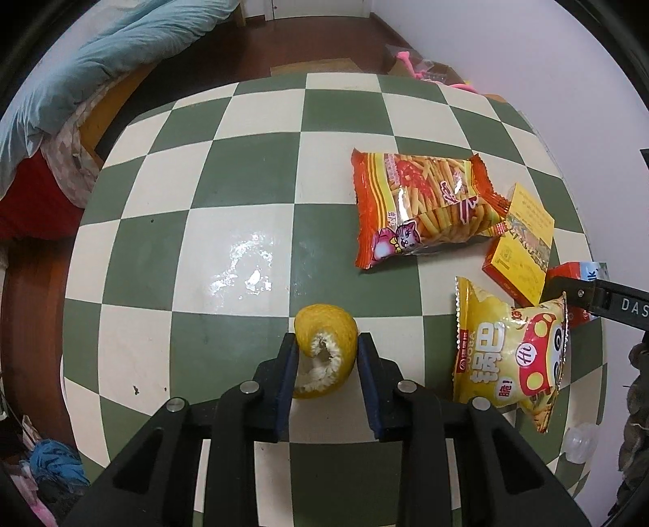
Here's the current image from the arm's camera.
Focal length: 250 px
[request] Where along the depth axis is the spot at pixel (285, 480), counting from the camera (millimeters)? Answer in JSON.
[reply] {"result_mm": 113}
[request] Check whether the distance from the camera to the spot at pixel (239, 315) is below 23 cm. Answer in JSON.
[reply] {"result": true}
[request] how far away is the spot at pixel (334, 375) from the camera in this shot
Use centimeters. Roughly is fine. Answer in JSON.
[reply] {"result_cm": 10}
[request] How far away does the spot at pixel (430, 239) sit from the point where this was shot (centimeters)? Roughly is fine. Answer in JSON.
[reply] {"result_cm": 14}
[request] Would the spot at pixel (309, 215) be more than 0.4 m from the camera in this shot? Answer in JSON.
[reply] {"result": false}
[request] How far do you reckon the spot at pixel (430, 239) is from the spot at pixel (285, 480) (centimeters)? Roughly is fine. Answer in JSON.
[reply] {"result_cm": 17}
